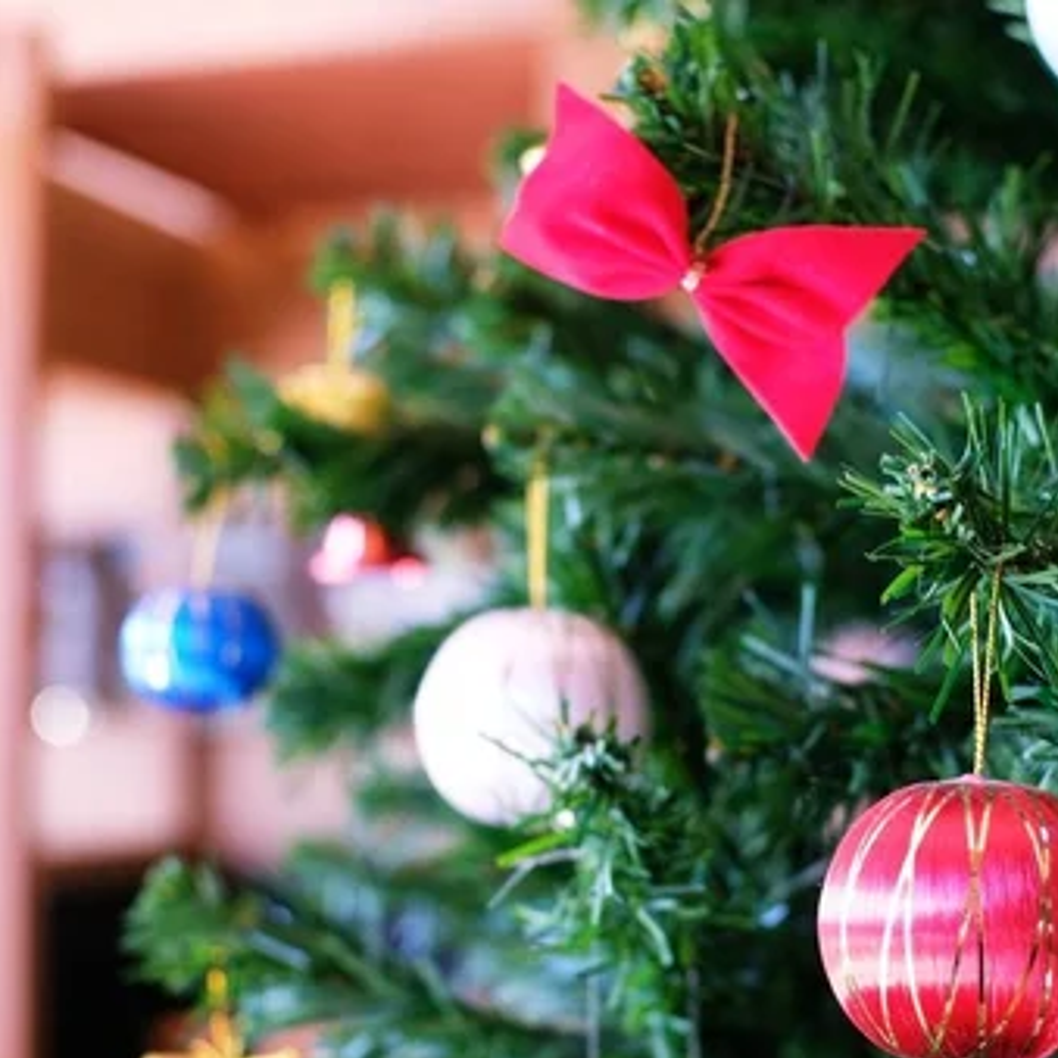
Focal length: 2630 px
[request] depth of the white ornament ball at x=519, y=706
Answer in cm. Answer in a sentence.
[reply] The estimated depth of the white ornament ball at x=519, y=706 from the camera is 59.7 cm.
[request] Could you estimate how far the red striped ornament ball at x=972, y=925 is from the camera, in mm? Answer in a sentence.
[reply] The range from the camera to the red striped ornament ball at x=972, y=925 is 481 mm.
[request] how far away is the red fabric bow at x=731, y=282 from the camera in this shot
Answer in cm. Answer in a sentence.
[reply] The distance from the camera to the red fabric bow at x=731, y=282 is 54.7 cm.
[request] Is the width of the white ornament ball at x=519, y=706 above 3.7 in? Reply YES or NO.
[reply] NO
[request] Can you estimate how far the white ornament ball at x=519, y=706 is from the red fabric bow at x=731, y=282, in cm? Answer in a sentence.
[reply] The red fabric bow at x=731, y=282 and the white ornament ball at x=519, y=706 sit about 11.3 cm from each other.
